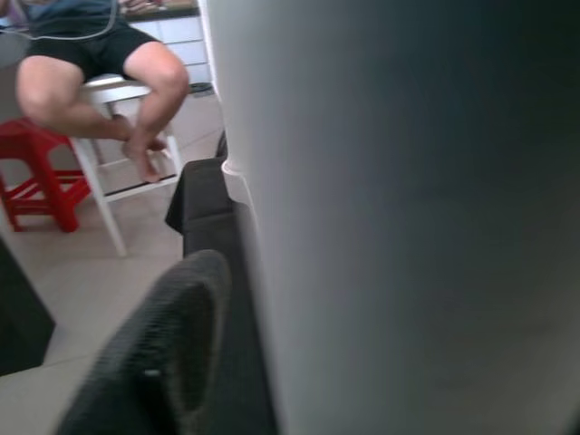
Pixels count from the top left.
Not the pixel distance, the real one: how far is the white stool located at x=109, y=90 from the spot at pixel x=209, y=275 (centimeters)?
around 107.0 centimetres

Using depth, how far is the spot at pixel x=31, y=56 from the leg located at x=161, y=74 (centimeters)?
around 28.6 centimetres

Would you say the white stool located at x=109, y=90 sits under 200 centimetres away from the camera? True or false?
true

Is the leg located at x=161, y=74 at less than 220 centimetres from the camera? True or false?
true

